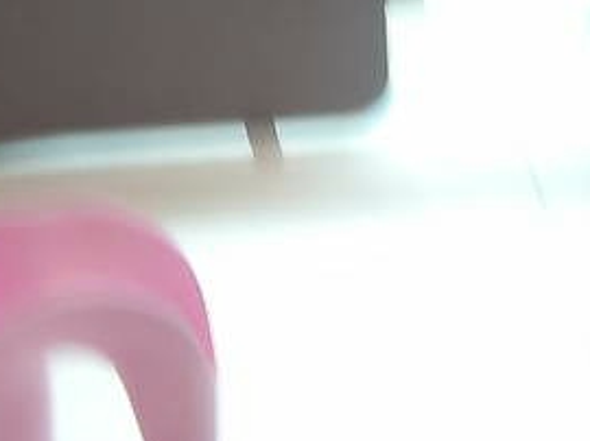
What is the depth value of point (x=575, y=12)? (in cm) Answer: 95.8 centimetres
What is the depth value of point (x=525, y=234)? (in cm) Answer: 66.2 centimetres
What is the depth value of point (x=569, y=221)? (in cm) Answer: 67.0 centimetres
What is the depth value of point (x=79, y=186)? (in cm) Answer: 76.4 centimetres
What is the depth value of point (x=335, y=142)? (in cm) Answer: 78.4 centimetres
